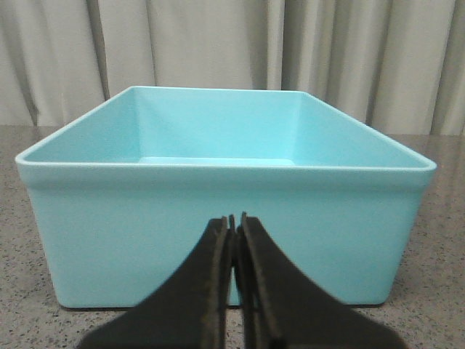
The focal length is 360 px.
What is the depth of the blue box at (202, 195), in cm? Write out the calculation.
Real span ≈ 22.1 cm
Edge pixels: (30, 198), (422, 193)
Apparent span = √((422 - 30)² + (198 - 193)²) = 392 px
Depth = focal length × real span / apparent span = 360 × 22.1 / 392 = 20.3 cm
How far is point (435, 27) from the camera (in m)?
0.649
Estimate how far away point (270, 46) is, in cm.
65.5
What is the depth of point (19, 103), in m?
0.656
